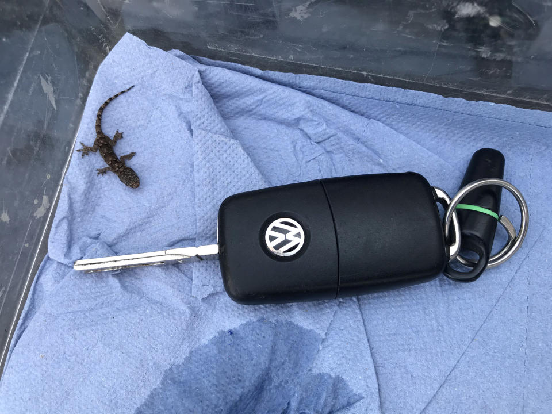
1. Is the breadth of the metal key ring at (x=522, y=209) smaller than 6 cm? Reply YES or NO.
YES.
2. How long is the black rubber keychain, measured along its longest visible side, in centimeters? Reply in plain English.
It measures roughly 3.9 cm.
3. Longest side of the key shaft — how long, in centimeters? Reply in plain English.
Looks like 4.3 cm.
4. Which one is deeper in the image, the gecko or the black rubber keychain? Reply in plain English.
The gecko, it's more distant.
